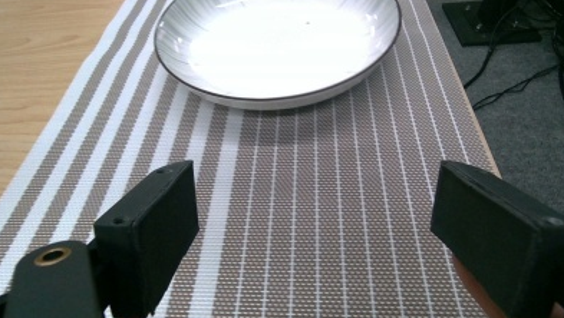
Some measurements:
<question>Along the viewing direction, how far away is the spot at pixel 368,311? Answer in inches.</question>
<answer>Somewhere near 5.6 in.</answer>
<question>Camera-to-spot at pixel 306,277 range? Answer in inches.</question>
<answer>Roughly 6.1 in from the viewpoint.</answer>
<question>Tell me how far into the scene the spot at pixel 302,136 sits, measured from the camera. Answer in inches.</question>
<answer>It's roughly 8.1 in from the lens.</answer>
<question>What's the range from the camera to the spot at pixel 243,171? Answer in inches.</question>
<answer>The spot at pixel 243,171 sits about 7.6 in away.</answer>
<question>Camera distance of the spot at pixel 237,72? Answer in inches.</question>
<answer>Looks like 9.5 in.</answer>
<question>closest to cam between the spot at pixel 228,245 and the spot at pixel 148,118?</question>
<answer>The spot at pixel 228,245 is the nearer one.</answer>
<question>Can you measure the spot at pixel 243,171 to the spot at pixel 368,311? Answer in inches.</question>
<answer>About 4.1 in, straight-line.</answer>
